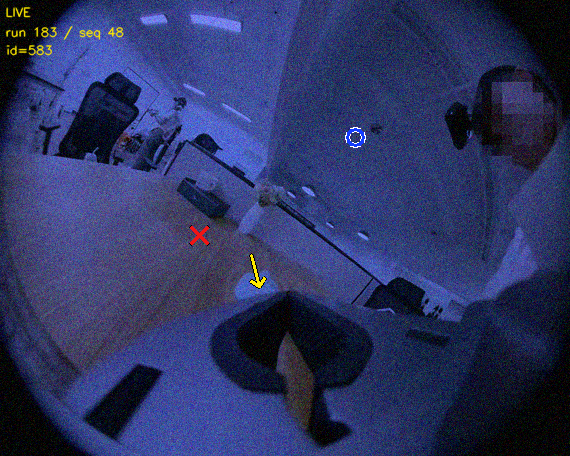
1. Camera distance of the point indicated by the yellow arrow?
Roughly 0.27 meters from the viewpoint.
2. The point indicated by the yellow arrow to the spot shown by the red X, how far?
Roughly 0.26 meters.
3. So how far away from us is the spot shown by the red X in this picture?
Approximately 0.38 meters.
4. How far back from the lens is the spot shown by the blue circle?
2.45 meters, roughly.
